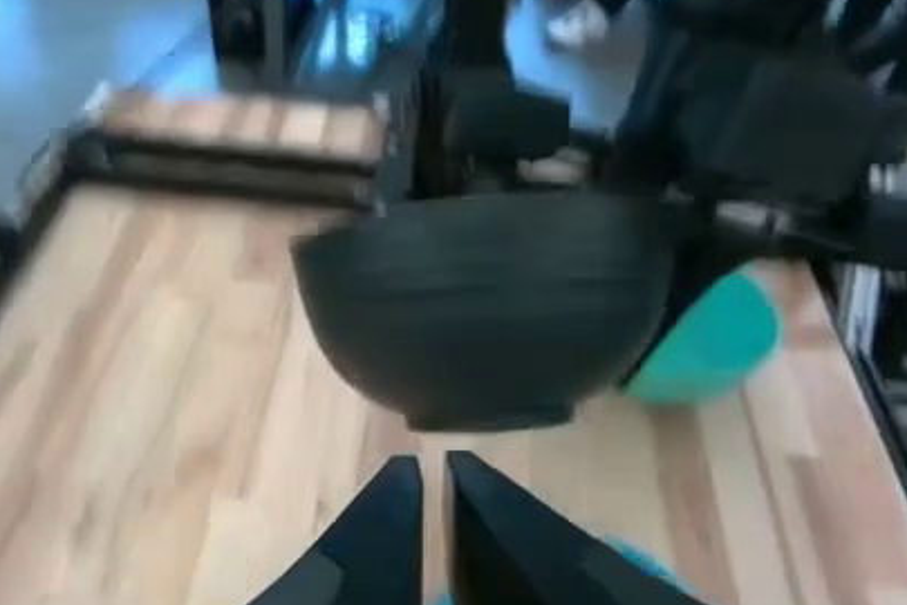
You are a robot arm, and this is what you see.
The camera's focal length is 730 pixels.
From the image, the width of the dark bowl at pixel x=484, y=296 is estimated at 2.7 inches.
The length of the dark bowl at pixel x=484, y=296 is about 4.2 inches.
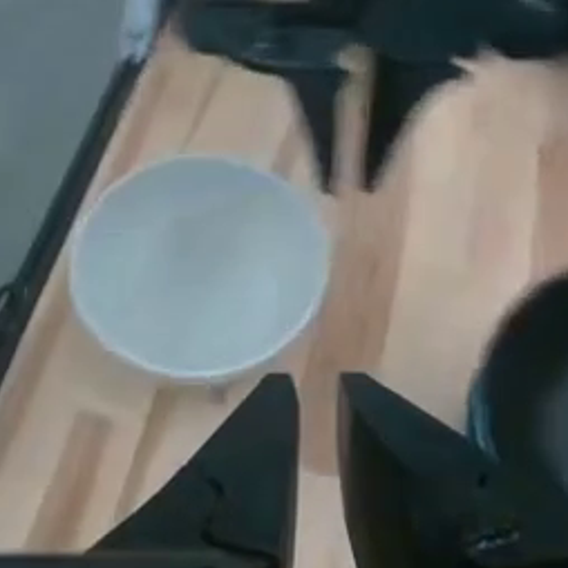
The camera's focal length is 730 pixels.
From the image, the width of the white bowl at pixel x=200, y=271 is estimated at 5.8 inches.
